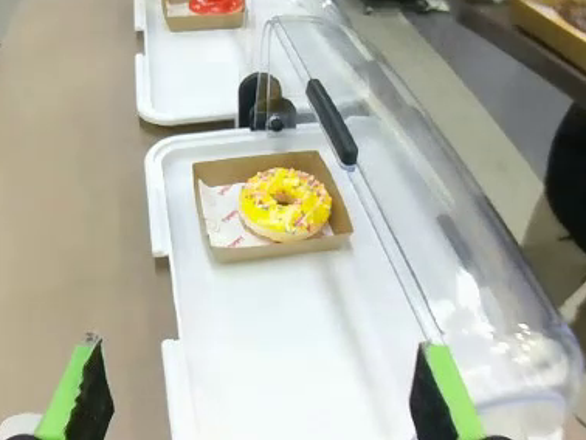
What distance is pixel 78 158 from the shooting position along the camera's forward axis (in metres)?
0.650

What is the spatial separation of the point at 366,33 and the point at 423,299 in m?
2.720

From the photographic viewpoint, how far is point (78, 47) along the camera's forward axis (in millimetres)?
852

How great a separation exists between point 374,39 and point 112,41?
2115 mm

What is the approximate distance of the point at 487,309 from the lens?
310 millimetres

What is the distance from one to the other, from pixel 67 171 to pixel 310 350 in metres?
0.365

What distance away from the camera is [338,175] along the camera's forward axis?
629 millimetres

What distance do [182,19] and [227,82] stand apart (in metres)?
0.186

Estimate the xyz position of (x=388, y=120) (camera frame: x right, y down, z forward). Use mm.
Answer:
(73, -75, 419)

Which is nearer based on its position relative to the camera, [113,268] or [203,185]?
[113,268]

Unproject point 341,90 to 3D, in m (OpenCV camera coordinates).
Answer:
(0.039, -0.101, 0.434)

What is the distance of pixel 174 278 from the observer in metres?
0.497

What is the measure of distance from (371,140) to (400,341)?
7.71 inches

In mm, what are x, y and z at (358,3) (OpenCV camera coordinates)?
(400, -1243, 3084)

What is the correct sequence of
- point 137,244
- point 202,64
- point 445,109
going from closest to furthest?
point 137,244
point 202,64
point 445,109

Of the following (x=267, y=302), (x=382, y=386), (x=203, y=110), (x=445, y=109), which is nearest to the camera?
(x=382, y=386)

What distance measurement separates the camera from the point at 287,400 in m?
0.441

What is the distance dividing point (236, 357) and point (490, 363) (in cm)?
24.0

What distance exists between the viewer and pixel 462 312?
30.3cm

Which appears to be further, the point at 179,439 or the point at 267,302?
the point at 267,302

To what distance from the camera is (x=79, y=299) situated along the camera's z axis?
1.656 feet

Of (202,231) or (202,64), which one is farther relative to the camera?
(202,64)

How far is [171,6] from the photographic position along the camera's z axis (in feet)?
3.095
